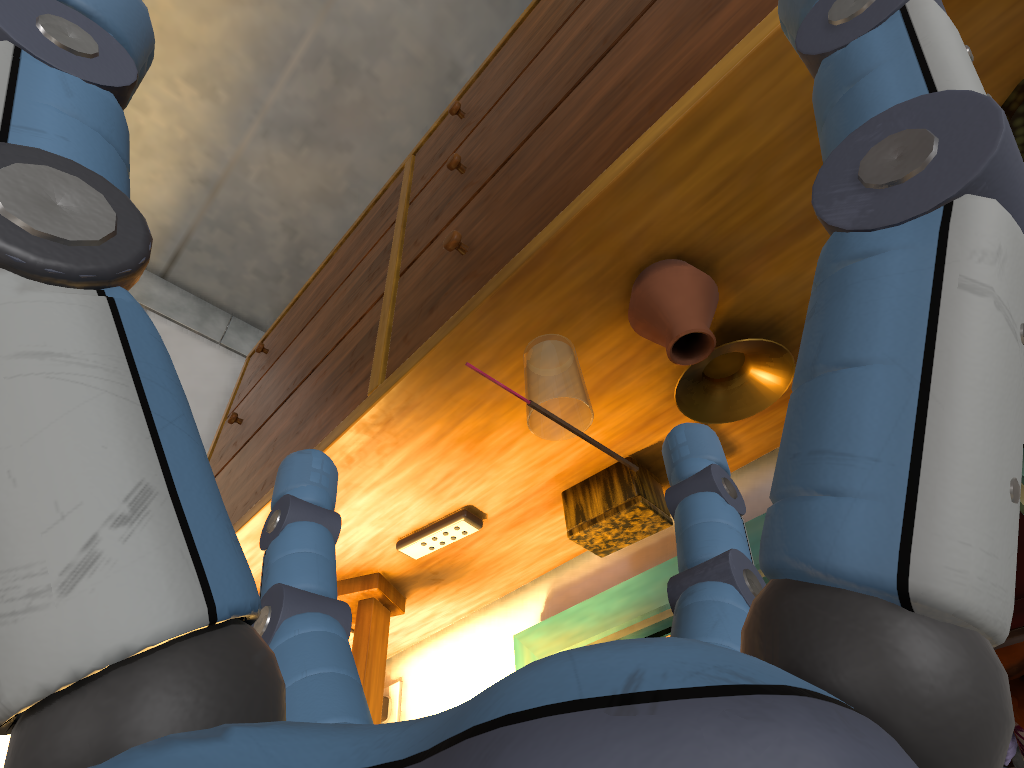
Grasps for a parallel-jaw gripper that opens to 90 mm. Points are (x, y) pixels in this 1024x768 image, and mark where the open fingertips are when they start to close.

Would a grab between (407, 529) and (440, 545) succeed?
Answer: Yes

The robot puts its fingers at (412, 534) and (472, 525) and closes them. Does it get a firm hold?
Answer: No

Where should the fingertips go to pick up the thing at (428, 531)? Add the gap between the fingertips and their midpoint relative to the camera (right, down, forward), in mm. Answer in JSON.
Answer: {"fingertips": [[419, 517], [463, 540]], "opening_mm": 85, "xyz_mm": [-97, 201, 775]}

